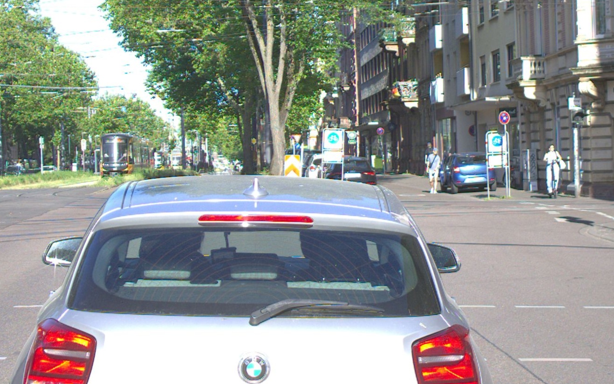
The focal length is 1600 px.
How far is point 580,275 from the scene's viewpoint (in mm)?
20046

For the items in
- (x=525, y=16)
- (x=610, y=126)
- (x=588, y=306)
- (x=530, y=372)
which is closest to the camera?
(x=530, y=372)

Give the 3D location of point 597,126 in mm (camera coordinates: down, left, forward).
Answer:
(-2018, -9015, 49833)

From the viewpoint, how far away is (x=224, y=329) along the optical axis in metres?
5.08

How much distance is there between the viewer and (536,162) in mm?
62002

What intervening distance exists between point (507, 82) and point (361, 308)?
64.1 meters

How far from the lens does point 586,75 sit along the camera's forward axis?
51.2 m

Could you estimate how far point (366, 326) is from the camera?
517cm

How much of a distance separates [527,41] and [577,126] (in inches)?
424

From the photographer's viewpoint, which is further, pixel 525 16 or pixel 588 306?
pixel 525 16

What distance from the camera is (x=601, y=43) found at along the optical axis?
48.6 m

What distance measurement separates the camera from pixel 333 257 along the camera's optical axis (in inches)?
231

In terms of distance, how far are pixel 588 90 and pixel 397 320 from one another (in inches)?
1872

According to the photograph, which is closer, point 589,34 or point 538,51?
point 589,34

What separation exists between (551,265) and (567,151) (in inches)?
1144

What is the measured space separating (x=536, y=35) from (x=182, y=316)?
57.2 meters

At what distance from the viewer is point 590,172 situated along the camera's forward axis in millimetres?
49669

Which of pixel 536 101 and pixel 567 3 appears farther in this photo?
pixel 536 101

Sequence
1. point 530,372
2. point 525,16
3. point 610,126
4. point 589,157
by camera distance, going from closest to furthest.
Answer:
point 530,372 → point 610,126 → point 589,157 → point 525,16

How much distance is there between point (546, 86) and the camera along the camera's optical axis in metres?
56.8

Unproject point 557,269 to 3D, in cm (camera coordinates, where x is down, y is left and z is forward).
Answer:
(100, -327, 2099)

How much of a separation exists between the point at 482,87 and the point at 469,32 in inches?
243

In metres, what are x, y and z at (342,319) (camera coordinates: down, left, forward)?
(0.41, -0.11, 5.14)
